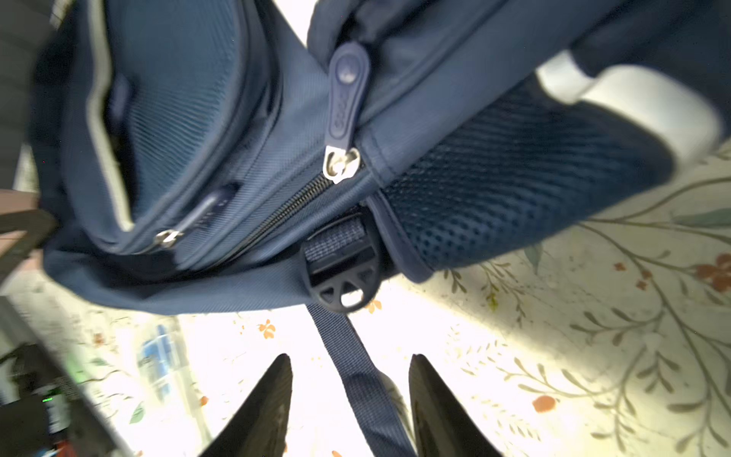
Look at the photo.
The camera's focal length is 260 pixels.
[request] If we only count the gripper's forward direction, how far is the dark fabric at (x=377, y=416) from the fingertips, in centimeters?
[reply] 2.7 centimeters
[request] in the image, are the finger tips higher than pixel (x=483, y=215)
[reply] no
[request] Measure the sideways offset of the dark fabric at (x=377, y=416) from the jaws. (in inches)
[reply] right by 0.6 inches
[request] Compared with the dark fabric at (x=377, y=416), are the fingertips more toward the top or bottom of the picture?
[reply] top
